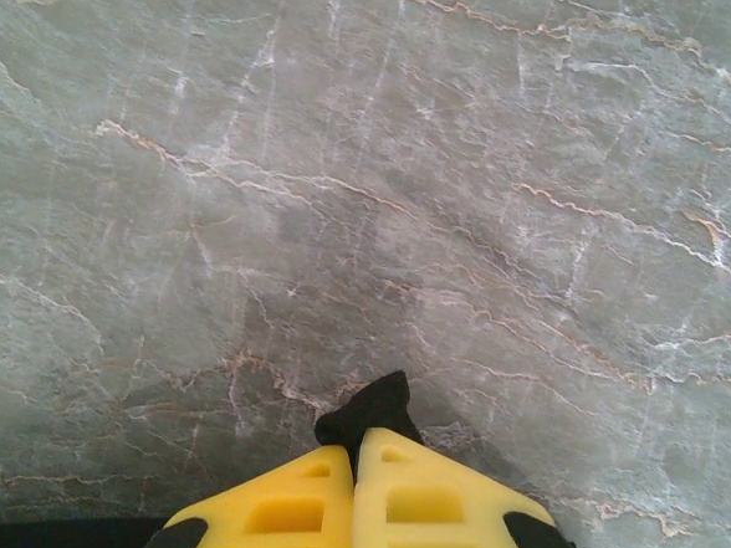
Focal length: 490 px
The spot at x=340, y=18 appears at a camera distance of fourteen centimetres.
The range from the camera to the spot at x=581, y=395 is sixteen centimetres.
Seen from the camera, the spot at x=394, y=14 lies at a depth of fifteen centimetres.
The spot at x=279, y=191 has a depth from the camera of fifteen centimetres.
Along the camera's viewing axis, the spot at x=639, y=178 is sixteen centimetres out.
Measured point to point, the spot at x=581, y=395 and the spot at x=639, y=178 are seven centimetres apart.
